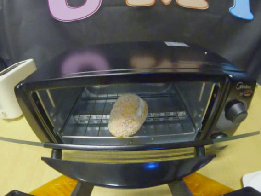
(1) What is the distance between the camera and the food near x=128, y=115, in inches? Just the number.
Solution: 8.6
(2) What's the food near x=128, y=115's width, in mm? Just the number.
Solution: 54
